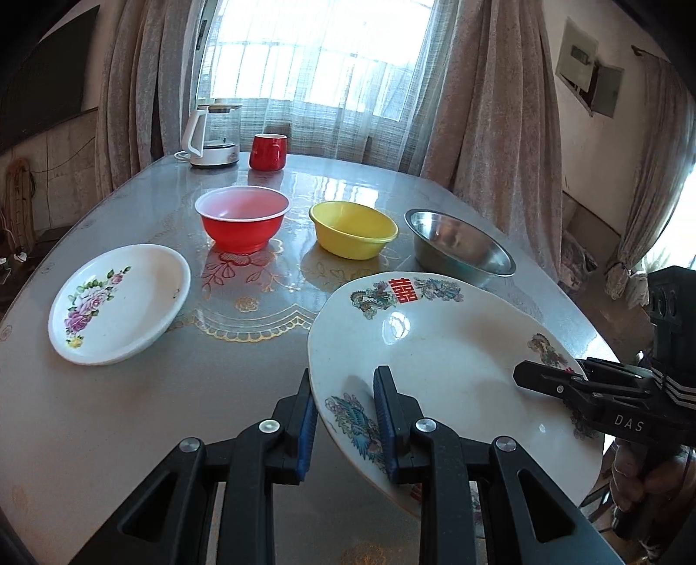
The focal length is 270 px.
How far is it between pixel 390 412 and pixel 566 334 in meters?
0.427

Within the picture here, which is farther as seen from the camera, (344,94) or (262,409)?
(344,94)

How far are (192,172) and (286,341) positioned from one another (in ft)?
1.791

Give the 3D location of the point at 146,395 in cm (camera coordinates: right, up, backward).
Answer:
(-14.1, -6.5, -14.2)

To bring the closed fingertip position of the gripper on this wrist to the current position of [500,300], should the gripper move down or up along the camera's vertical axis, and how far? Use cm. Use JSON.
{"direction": "up", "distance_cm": 3.8}

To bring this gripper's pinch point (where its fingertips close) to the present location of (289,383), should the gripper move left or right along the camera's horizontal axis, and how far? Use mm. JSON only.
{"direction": "left", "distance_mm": 41}

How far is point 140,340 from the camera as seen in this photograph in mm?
143

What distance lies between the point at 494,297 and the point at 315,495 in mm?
199

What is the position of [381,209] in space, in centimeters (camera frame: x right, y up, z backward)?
(7.1, 18.5, -50.4)

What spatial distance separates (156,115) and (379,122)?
934 millimetres

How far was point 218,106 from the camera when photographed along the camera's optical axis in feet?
1.454

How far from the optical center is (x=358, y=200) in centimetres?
51.6

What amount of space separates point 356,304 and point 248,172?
537mm

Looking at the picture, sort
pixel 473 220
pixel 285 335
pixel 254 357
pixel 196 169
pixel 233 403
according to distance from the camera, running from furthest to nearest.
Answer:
pixel 473 220 > pixel 196 169 > pixel 285 335 > pixel 254 357 > pixel 233 403

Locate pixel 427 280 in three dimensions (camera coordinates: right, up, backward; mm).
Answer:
(65, 18, -205)

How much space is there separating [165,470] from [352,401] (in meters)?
0.080

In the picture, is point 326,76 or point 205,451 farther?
point 326,76

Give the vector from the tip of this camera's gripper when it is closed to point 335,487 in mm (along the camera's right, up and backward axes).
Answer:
(-6, -77, -4)

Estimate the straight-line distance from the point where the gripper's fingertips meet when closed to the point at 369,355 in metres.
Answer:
0.023

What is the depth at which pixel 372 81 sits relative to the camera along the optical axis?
832 millimetres

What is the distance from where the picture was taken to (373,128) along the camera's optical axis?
99.5 cm

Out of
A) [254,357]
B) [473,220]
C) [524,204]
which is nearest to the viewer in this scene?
[254,357]

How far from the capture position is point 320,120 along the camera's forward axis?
90.6cm

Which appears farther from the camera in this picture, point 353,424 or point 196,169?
point 196,169

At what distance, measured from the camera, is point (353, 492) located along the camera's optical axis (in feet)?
0.439

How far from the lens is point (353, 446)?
8.8 centimetres

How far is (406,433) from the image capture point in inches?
2.99
